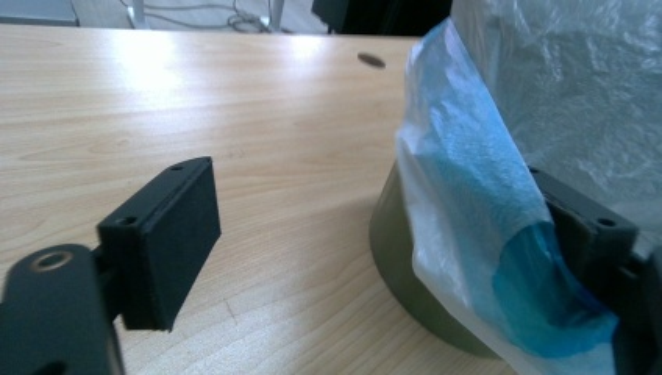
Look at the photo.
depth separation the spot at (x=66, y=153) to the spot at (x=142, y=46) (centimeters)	13.0
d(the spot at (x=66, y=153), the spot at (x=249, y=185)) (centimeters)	13.2
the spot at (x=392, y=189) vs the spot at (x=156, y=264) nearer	spot at (x=156, y=264)
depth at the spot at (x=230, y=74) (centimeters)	38.9
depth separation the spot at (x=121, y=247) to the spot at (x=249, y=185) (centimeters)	20.8
